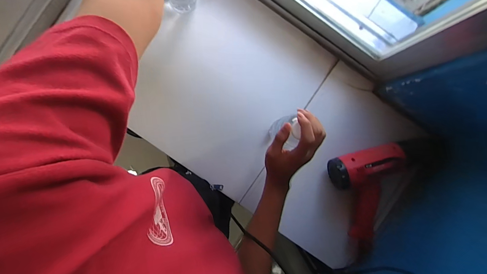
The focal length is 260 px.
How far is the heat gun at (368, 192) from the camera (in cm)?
55.2
